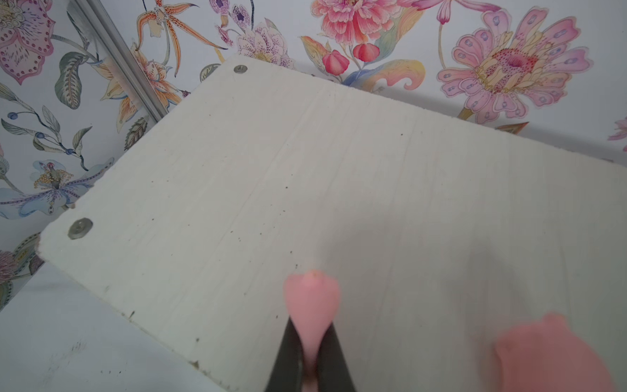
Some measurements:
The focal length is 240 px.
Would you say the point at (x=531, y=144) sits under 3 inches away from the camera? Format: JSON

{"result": false}

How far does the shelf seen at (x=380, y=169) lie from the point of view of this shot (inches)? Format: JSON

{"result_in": 6.1}

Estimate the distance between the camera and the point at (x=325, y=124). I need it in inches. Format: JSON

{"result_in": 6.9}

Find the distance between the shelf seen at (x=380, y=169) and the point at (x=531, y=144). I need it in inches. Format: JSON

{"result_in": 4.3}

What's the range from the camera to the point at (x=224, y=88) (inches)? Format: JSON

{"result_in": 7.7}

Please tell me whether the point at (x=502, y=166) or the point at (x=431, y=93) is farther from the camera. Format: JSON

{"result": "point at (x=431, y=93)"}

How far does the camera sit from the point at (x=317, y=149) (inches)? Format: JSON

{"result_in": 6.4}

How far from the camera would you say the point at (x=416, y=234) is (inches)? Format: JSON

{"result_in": 5.3}

